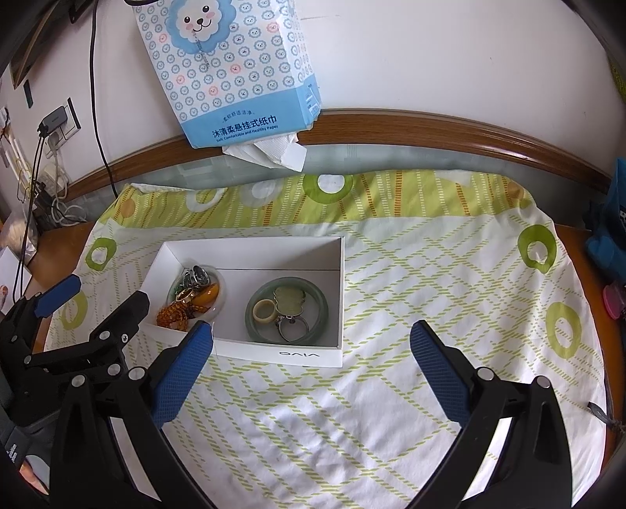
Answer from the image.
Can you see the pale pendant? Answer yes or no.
yes
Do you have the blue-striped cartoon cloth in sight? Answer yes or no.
no
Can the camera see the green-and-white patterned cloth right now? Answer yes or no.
yes
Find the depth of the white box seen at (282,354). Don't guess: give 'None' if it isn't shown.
Around 6.0 inches.
